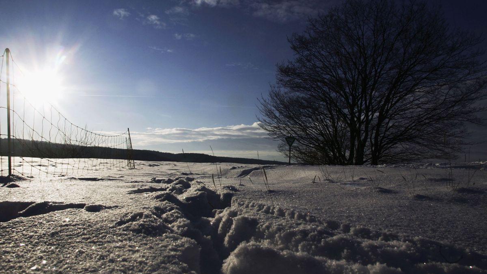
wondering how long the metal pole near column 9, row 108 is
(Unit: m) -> 1.10
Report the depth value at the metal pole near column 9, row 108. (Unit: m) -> 2.52
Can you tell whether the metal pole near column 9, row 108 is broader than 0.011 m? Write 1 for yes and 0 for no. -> 1
